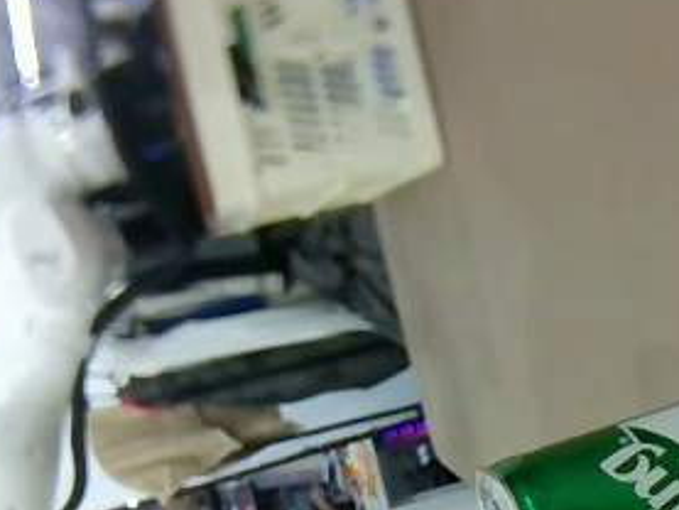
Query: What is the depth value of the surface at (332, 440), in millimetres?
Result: 1998mm
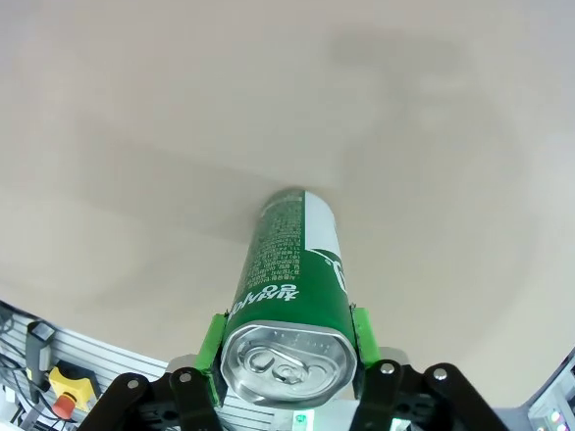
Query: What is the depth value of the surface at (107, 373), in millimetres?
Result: 542mm
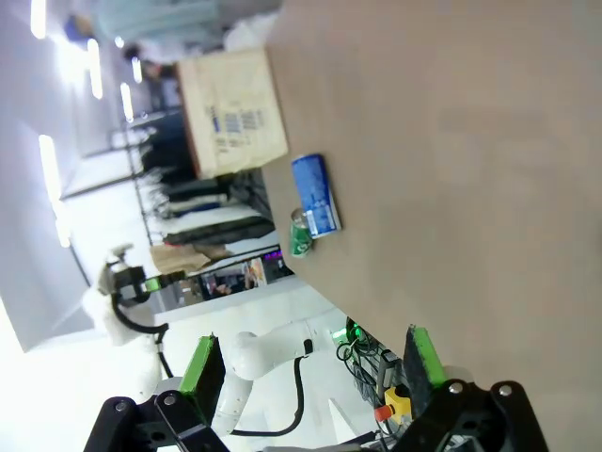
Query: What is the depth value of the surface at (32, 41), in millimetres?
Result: 2309mm
